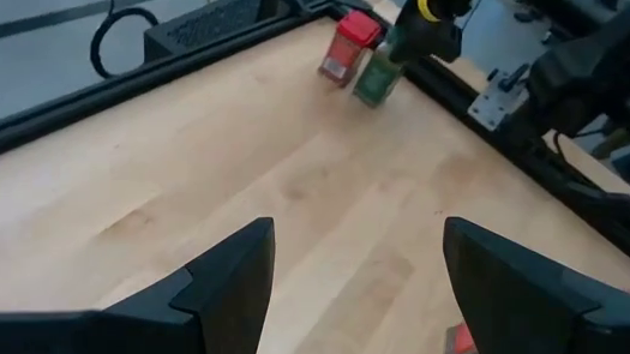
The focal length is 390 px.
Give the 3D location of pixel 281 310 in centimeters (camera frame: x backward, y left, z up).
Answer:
(-34.5, 3.0, -11.8)

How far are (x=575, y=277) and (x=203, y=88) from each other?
449 millimetres

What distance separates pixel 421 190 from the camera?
489 mm

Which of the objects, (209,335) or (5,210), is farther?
(5,210)

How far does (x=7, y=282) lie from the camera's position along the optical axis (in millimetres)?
288

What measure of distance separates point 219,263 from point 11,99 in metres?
1.587

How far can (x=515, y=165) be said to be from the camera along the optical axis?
58.6 cm

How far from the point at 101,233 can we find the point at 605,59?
598 mm

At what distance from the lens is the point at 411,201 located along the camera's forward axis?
1.553 ft

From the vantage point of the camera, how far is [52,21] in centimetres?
153.5

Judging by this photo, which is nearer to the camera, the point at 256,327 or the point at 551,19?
the point at 256,327

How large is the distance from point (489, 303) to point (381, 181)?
0.395 metres

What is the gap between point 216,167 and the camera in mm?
406

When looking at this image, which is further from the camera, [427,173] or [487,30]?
[487,30]

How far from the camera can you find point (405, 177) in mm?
493

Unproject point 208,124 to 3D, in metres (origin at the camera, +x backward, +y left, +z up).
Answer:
(-0.434, 0.119, 0.059)

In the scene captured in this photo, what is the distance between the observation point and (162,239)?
34.5cm

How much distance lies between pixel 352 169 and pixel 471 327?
1.253ft

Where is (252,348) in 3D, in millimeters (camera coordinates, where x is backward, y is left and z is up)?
(-88, 14, -38)

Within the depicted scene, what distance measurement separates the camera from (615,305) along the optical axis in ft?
0.196

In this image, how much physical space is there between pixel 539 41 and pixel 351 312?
10.815 ft

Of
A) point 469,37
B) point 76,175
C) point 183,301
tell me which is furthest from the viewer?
point 469,37

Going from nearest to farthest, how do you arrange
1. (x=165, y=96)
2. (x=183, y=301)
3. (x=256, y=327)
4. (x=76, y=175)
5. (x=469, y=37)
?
1. (x=183, y=301)
2. (x=256, y=327)
3. (x=76, y=175)
4. (x=165, y=96)
5. (x=469, y=37)
